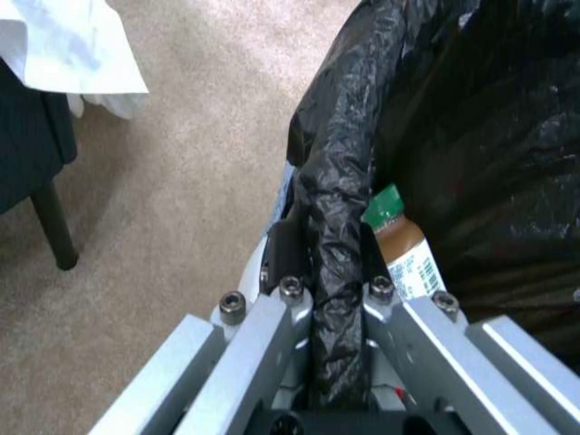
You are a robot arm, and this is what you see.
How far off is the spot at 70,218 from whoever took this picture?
46.1 centimeters.

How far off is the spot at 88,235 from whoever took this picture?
46.1 centimeters.

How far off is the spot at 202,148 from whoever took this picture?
59.9 centimeters.

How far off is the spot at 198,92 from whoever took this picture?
64.8 centimeters.

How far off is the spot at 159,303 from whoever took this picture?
46.5 centimeters.

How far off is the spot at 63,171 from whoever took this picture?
48.2 centimeters.

